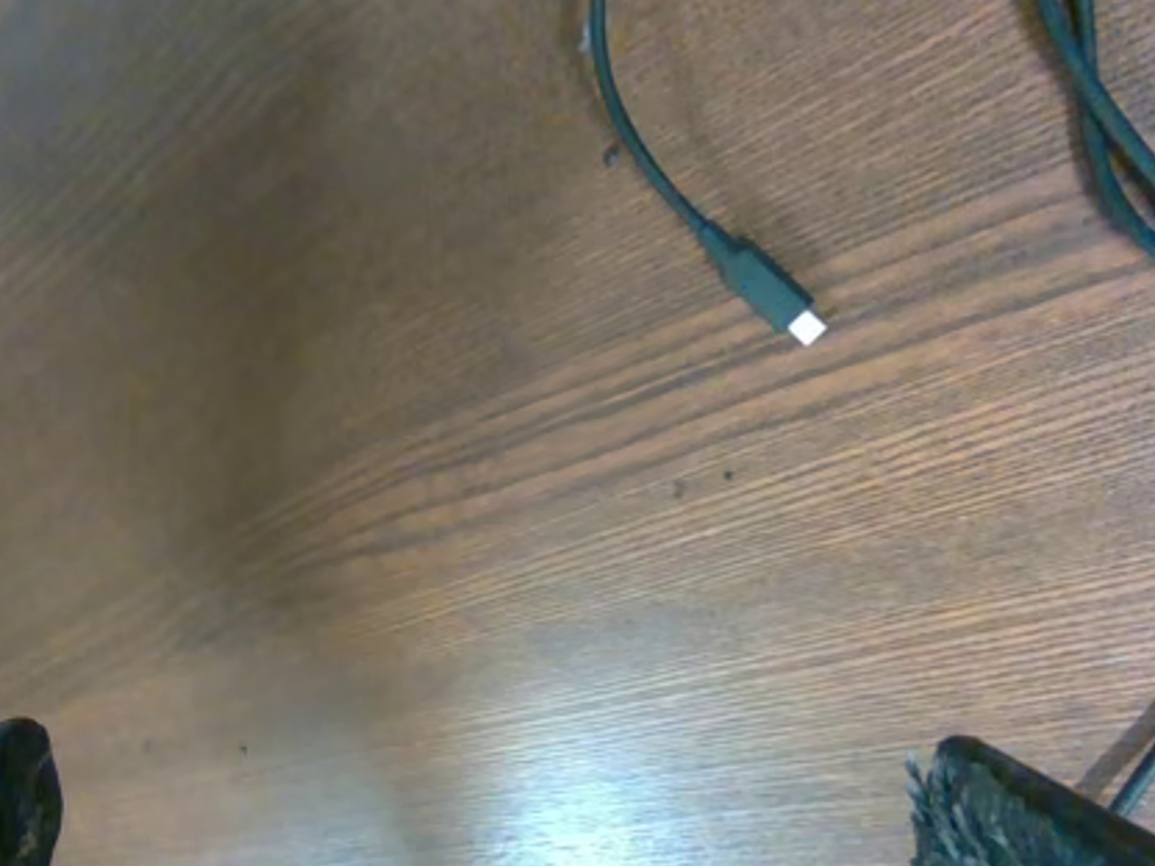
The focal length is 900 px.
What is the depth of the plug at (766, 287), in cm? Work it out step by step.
True size ≈ 4.0 cm
Endpoints: (708, 229), (816, 337)
Apparent size = √((816 − 708)² + (337 − 229)²) = 153 px
Distance = focal length × true size / apparent size = 900 × 4.0 / 153 = 23.5 cm
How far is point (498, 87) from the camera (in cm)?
26.5
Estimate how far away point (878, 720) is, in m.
0.249
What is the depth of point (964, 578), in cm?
22.9
